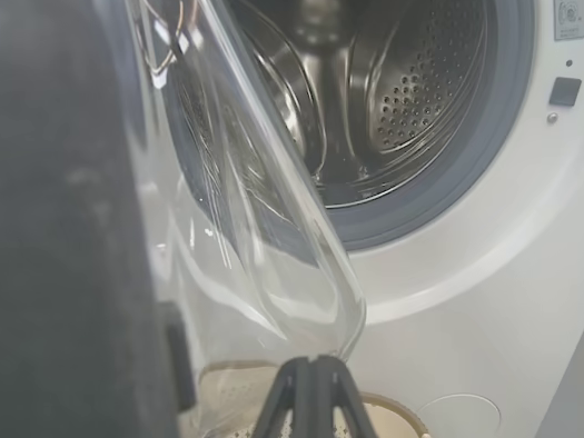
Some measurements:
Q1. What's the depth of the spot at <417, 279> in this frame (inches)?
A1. 21.1

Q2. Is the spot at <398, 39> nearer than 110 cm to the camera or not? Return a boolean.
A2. true

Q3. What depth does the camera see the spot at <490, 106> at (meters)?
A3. 0.458

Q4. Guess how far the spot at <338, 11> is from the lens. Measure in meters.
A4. 0.662

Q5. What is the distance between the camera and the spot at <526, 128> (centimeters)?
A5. 46.2

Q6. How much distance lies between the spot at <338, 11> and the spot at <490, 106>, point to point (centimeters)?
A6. 27.3

